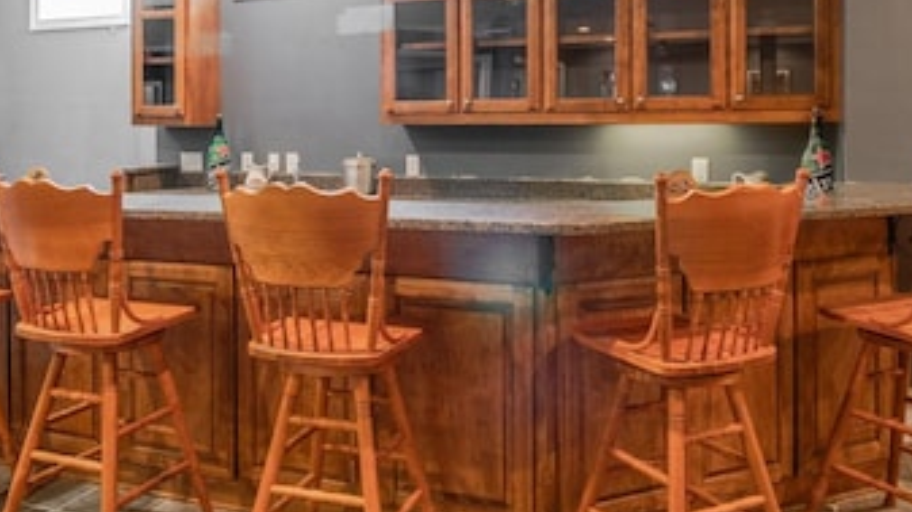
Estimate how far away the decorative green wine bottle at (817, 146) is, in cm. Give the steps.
Opposite edges: (813, 110), (820, 195)
Physical size ≈ 31.6 cm
Size in pixels = √((820 − 813)² + (195 − 110)²) = 85 px
Focal length ≈ 840 px
Distance = focal length × physical size / size in pixels = 840 × 31.6 / 85 = 312.3 cm
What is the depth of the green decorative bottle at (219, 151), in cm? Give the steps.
Opposite edges: (216, 117), (216, 173)
Physical size ≈ 32.6 cm
Size in pixels = 173 − 117 = 56 px
Distance = focal length × physical size / size in pixels = 840 × 32.6 / 56 = 489.0 cm
